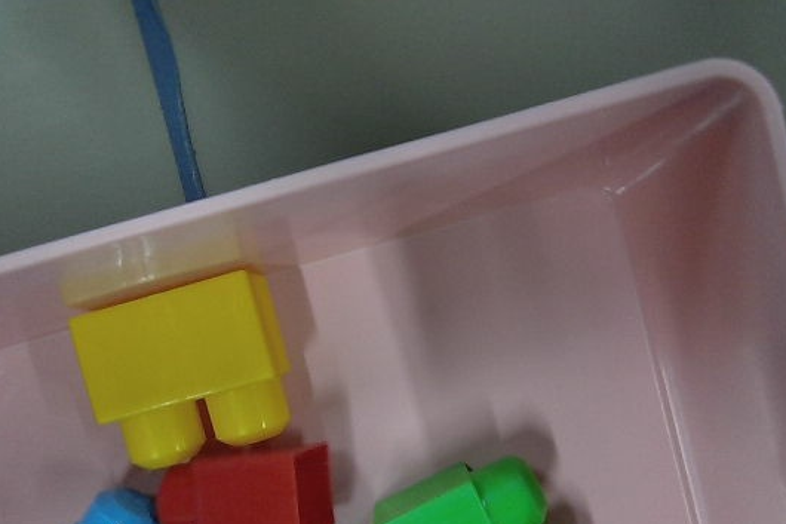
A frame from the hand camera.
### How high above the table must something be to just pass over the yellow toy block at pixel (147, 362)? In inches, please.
Around 1.4 inches

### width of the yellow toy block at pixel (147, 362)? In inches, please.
Around 2.6 inches

